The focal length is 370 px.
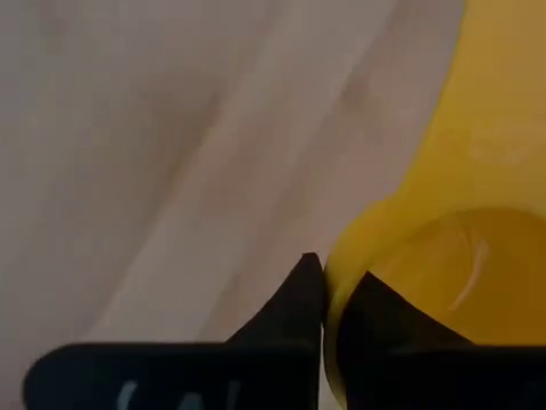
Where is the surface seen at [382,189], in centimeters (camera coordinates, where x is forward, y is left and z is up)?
(21.3, -6.5, 0.9)

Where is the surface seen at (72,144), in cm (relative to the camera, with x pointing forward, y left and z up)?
(16.2, 8.6, 2.6)

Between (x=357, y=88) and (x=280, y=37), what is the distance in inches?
1.91

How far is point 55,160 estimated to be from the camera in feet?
0.53

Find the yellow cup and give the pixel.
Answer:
(491, 228)

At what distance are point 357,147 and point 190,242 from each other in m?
0.10

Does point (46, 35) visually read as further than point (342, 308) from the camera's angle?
Yes

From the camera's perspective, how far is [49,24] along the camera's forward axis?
0.15 metres

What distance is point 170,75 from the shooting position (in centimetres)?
16.7

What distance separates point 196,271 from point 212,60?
10.2cm

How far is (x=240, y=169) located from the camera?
185 mm

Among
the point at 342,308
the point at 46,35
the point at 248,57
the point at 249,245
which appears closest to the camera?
the point at 342,308

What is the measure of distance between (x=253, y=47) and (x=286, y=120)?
1.47 inches

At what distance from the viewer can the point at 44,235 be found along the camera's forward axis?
16.6 centimetres

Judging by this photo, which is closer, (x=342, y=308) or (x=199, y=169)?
(x=342, y=308)

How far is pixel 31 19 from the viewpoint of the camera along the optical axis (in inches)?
5.85

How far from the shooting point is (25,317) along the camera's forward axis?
17.1 centimetres

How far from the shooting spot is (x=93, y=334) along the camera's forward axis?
182 mm
